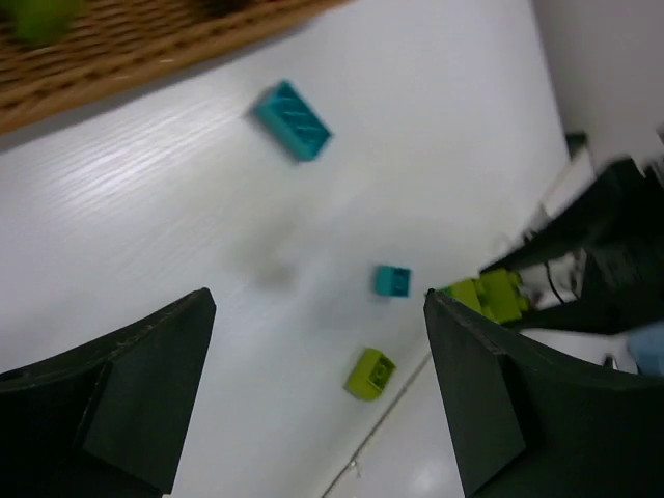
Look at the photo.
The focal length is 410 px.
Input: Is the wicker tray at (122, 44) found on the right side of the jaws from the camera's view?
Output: no
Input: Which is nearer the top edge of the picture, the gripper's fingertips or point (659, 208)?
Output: Point (659, 208).
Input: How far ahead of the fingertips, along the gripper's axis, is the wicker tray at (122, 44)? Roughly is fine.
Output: Approximately 0.20 m.
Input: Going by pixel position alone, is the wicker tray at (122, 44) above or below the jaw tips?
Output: Above.
